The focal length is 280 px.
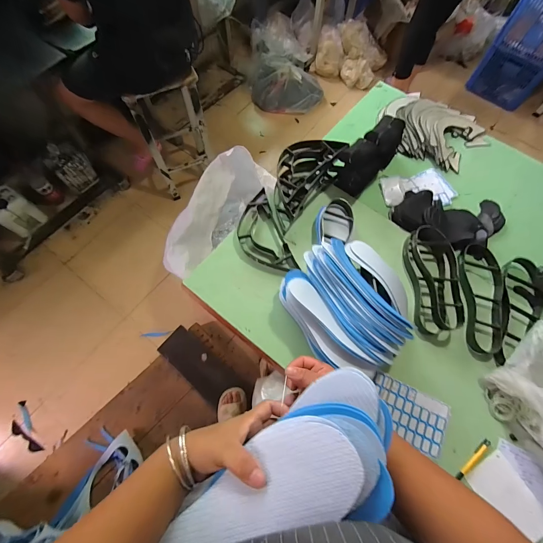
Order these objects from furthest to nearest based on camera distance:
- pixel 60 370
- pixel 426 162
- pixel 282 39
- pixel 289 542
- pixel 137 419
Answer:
pixel 282 39, pixel 60 370, pixel 137 419, pixel 426 162, pixel 289 542

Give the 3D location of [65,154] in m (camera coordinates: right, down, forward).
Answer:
(-1.136, -0.645, 1.552)

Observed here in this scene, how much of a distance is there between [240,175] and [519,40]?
6.139ft

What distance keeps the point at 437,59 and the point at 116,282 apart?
2675 mm

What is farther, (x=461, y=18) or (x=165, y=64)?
(x=461, y=18)

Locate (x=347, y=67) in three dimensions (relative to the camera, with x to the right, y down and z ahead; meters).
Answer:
(0.533, -1.429, 1.975)

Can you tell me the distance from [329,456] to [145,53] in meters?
1.329

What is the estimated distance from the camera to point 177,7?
2.924 ft

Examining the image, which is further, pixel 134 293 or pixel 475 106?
pixel 475 106

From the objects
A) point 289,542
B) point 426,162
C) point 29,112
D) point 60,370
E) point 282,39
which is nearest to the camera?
point 289,542

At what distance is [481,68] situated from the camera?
73.92 inches

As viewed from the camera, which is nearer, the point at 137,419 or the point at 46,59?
the point at 137,419

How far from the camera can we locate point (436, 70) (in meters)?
2.069

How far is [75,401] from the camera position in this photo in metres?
1.283

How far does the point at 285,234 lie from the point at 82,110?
112.7 cm

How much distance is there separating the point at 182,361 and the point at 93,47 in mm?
1271

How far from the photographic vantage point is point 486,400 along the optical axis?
0.652 meters

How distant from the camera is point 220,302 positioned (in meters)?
0.733

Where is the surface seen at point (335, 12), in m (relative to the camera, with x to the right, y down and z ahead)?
(0.460, -1.863, 2.021)

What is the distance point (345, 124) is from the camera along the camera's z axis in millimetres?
940

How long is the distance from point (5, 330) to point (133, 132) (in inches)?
45.51

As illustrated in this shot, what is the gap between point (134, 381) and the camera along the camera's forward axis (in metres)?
1.235

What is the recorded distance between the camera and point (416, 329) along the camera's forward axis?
717mm
